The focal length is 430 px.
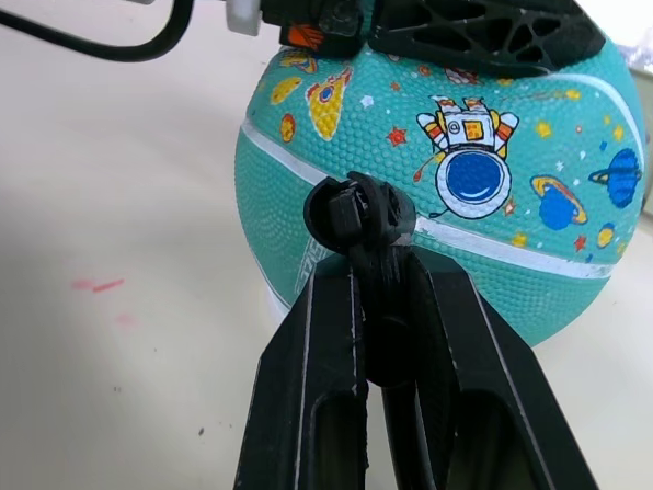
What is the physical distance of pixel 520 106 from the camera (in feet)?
0.391

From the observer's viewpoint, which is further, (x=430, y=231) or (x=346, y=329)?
(x=430, y=231)

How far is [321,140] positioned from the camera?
124 millimetres

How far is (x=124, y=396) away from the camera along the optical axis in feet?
0.594

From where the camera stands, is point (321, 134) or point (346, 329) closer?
point (346, 329)

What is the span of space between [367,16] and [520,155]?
6.2 centimetres

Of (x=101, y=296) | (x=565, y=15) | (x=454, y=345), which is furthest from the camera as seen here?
(x=101, y=296)

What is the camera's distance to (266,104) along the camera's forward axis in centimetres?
14.2

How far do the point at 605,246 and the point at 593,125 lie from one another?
1.46 inches

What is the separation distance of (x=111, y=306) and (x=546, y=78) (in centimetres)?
20.9

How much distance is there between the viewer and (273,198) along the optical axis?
138mm

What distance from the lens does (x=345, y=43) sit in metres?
0.133

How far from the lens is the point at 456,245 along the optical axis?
117 mm

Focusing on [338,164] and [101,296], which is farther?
[101,296]

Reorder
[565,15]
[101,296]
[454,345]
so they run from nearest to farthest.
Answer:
[454,345] < [565,15] < [101,296]

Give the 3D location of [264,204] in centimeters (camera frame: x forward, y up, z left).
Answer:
(14.2, 1.4, 2.0)

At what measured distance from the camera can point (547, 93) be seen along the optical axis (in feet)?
0.397

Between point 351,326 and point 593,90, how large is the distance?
11.1cm

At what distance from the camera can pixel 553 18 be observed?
4.52 inches

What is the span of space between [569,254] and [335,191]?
0.080 meters

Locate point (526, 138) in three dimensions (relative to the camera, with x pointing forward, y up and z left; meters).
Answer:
(0.117, 0.030, -0.057)

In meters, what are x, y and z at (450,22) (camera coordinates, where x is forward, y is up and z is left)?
(0.115, 0.062, -0.035)

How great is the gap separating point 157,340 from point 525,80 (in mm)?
186
